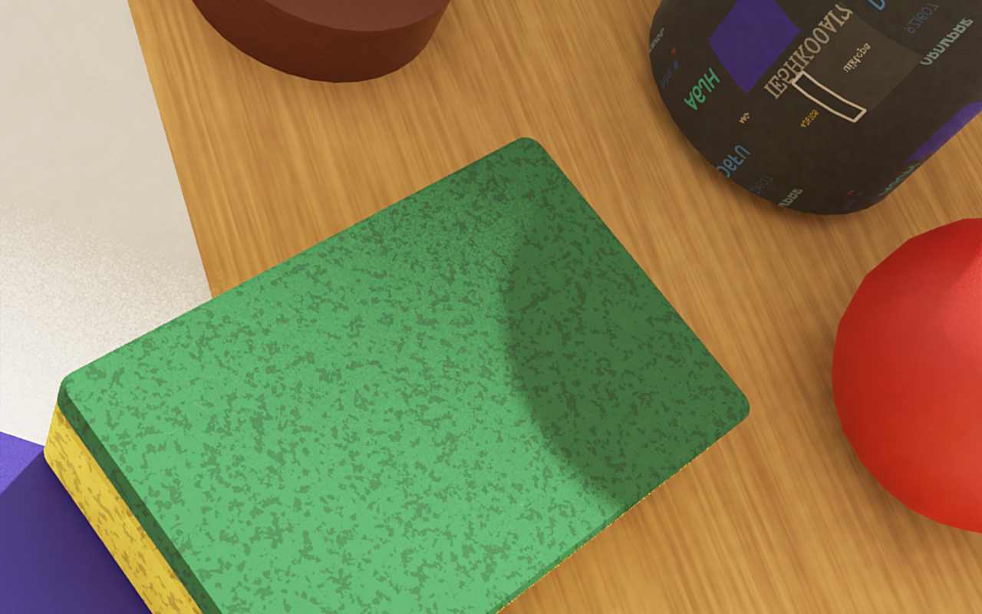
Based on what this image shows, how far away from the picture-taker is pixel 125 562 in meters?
0.25

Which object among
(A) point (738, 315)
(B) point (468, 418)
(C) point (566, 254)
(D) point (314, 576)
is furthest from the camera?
(A) point (738, 315)

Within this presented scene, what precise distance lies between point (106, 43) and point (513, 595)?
0.15m

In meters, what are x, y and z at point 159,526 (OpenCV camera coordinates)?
(-0.054, 0.036, 0.227)

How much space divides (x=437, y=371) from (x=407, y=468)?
0.068 ft

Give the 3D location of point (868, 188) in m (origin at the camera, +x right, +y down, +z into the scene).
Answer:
(0.091, -0.029, 0.340)

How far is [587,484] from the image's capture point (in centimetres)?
25.9

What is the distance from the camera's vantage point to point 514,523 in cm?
25.0

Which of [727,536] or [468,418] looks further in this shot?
[727,536]

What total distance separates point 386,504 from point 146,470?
0.04 meters

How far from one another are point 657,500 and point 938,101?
0.11 metres

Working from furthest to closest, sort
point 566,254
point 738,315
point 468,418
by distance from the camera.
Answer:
point 738,315 → point 566,254 → point 468,418

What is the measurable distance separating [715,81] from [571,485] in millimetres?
118

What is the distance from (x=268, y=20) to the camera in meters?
0.30

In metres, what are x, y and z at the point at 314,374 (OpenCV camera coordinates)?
(-0.031, 0.012, 0.249)

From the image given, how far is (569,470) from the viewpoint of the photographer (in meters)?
0.26

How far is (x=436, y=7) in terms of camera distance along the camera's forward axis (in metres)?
0.32

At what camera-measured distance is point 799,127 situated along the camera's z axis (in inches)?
12.65

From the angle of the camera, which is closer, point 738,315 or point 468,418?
point 468,418

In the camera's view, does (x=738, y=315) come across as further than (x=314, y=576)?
Yes

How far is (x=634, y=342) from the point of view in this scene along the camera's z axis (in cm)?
27.8

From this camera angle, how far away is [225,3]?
0.31 metres

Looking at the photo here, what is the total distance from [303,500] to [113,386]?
37 millimetres
